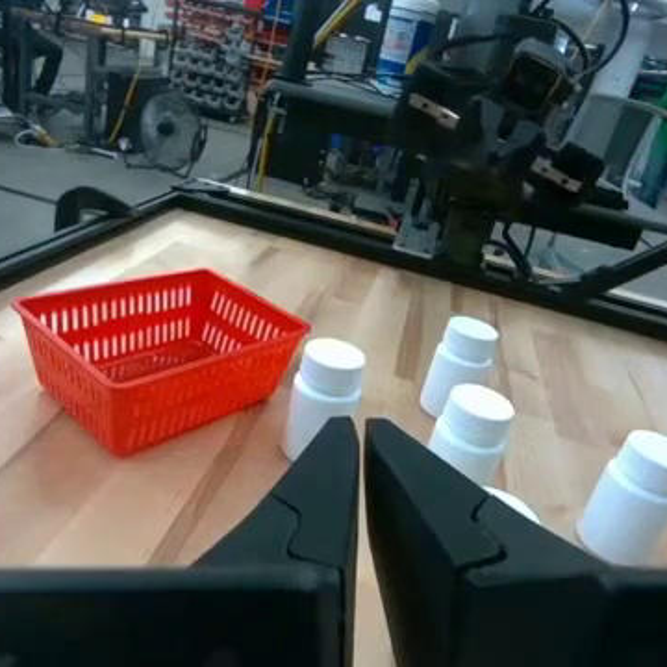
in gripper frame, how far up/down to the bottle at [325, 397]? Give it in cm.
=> down 10
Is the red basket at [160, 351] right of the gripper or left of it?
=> left
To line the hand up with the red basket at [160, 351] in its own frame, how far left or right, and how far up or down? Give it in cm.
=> left 13; down 12
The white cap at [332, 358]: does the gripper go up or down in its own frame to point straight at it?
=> down
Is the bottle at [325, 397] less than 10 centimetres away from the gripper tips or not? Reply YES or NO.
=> NO.
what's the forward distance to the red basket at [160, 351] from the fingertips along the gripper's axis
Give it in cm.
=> 37
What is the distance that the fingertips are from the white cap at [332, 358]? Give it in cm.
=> 25
